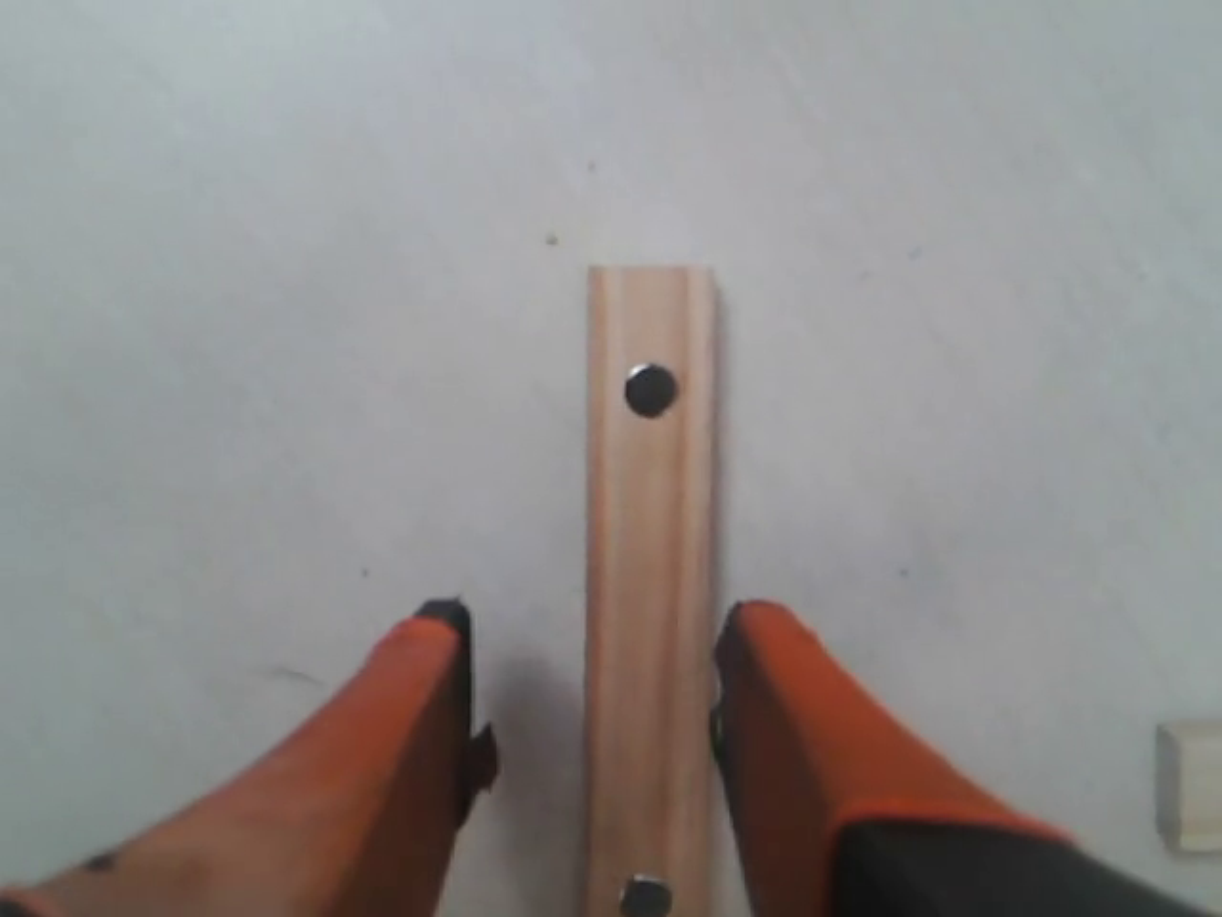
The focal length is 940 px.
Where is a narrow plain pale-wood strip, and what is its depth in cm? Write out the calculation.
Location: (652, 314)
Opposite edges: (648, 874), (652, 268)
Span in the image = √((652 − 648)² + (874 − 268)²) = 606 px
Physical span ≈ 8.1 cm
Distance = focal length × physical span ÷ span in the image = 940 × 8.1 ÷ 606 = 12.6 cm
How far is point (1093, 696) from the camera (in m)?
0.141
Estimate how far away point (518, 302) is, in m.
0.132
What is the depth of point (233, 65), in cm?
12.8
